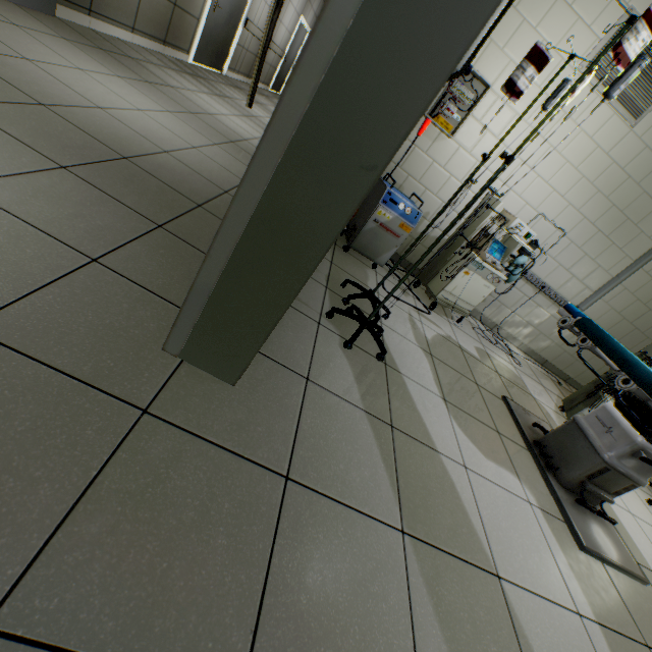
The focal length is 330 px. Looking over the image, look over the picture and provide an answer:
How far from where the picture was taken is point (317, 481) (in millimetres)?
1155

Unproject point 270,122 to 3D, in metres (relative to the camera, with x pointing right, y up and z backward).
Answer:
(-0.13, 0.48, -0.77)

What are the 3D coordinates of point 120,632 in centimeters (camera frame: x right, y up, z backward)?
(-41, -61, -65)

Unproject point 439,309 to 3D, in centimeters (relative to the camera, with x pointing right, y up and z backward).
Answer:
(129, 19, -370)

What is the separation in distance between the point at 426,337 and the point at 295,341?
1.52m

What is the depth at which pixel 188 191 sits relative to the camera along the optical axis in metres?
2.20

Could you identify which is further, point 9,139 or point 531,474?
point 531,474

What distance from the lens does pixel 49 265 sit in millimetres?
1156

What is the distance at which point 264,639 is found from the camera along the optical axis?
766 mm

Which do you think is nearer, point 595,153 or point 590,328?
point 590,328

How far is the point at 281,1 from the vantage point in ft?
2.38

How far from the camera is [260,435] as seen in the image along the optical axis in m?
1.16

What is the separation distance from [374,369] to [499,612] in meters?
1.14

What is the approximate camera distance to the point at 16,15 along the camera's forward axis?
2.68m

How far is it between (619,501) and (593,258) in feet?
8.64

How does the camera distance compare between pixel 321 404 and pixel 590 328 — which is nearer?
pixel 321 404

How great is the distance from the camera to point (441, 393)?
2.21 meters

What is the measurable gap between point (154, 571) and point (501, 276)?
358 centimetres

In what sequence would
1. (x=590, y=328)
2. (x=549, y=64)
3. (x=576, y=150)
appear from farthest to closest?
(x=576, y=150), (x=549, y=64), (x=590, y=328)

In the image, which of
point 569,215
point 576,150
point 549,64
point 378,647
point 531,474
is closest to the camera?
point 378,647

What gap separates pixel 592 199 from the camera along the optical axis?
11.5ft

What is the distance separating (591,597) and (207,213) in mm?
2948

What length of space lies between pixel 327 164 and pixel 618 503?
137 inches
